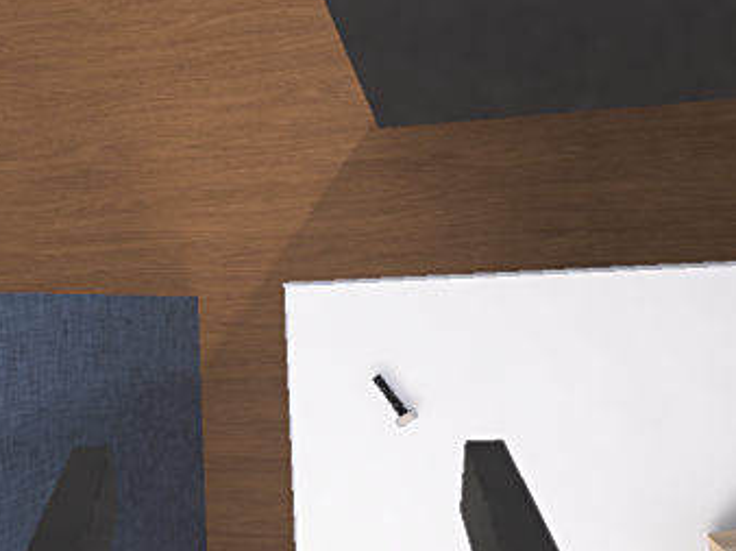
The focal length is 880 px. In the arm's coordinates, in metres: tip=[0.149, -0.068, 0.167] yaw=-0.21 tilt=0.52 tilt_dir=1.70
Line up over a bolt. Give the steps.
Bolt: pixel (395, 401)
Spot straight below the gripper: (385, 373)
Error right in the picture ≈ 0.004 m
Error up in the picture ≈ -0.011 m
Picture right, in the arm's axes = (cos(yaw), sin(yaw)) = (cos(-0.21), sin(-0.21)) = (0.978, -0.208)
Picture up, in the arm's axes = (-sin(yaw), cos(yaw)) = (0.208, 0.978)
Move = error right × picture right + error up × picture up = 0.004 × (0.978, -0.208) + (-0.011) × (0.208, 0.978) = (0.002, -0.012) m
Target = tip + move = (0.149, -0.068) + (0.002, -0.012) = (0.151, -0.080) m
Distance to move = √(0.002² + (-0.012)²) = 0.012 m
Lined up to begin with (within 0.02 m)? 0.012 < 0.02, so yes
